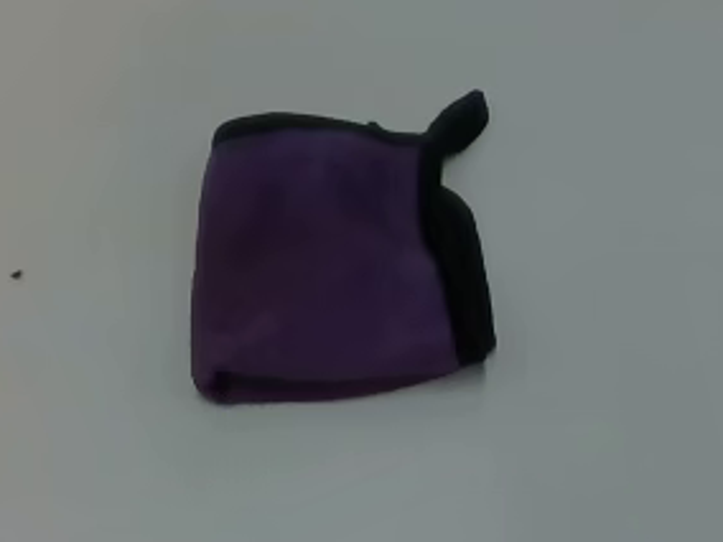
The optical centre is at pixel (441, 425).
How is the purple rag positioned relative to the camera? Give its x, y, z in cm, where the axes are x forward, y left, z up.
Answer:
(57.7, 3.8, 6.2)
